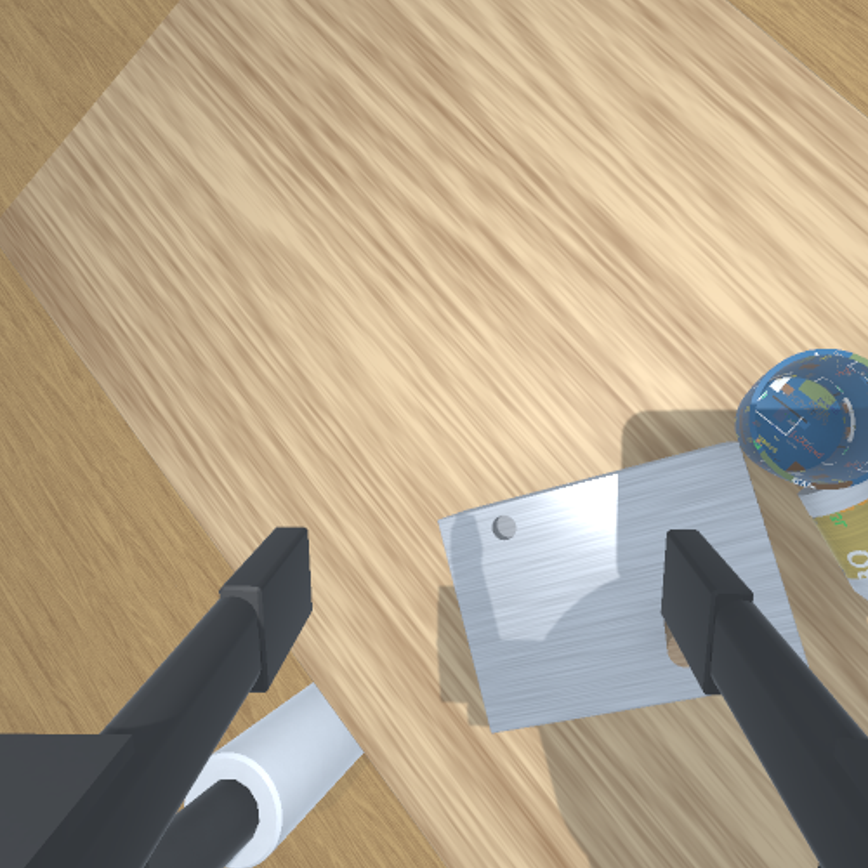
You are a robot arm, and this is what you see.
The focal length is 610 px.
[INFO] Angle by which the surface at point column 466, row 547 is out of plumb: 90°
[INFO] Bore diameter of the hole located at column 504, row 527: 0.6 inches
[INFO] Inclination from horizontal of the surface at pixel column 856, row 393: 87°
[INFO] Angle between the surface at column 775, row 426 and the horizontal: 0°
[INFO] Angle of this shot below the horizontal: 70°
